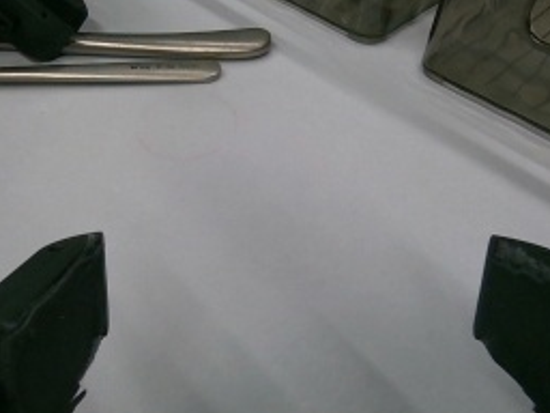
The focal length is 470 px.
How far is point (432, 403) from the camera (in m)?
0.116
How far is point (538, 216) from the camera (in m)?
0.150
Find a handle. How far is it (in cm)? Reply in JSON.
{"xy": [226, 44], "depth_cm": 20.6}
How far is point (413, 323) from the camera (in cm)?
12.9
